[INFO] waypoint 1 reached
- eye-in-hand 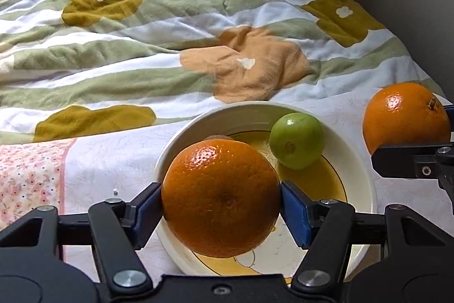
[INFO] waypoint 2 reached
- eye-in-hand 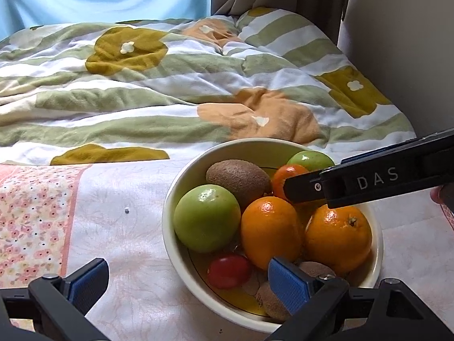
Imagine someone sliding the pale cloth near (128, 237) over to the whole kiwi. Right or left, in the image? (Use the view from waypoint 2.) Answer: right
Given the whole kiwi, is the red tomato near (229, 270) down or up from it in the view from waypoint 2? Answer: down
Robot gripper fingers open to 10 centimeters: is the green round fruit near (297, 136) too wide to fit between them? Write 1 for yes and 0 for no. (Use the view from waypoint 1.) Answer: 0
